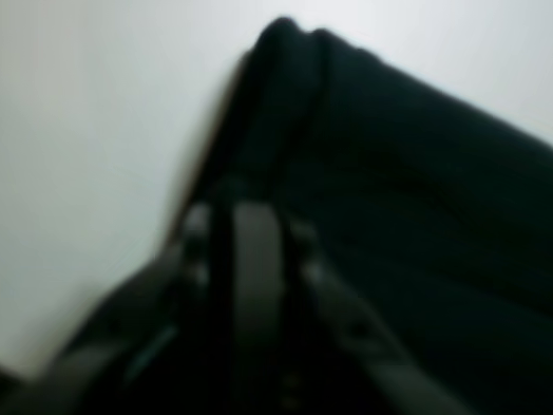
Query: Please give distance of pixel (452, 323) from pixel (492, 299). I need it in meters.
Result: 0.016 m
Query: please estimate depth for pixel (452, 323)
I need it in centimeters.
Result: 15.9 cm
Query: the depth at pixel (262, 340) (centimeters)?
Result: 9.9 cm
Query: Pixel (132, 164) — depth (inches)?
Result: 6.1 in
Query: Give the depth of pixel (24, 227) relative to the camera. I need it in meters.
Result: 0.146 m
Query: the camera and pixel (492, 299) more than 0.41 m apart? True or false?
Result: false
